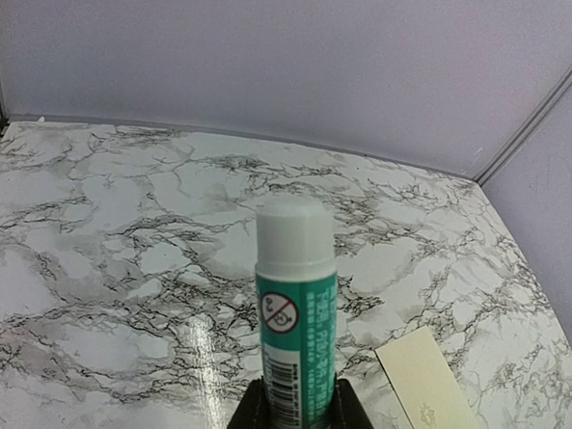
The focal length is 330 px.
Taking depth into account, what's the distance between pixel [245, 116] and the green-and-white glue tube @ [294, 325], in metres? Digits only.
0.524

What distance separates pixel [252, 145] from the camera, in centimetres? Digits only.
54.5

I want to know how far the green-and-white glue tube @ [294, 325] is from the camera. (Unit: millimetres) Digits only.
71

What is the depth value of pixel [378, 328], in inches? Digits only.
15.5

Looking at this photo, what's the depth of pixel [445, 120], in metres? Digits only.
0.667

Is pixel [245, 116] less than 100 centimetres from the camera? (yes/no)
Yes

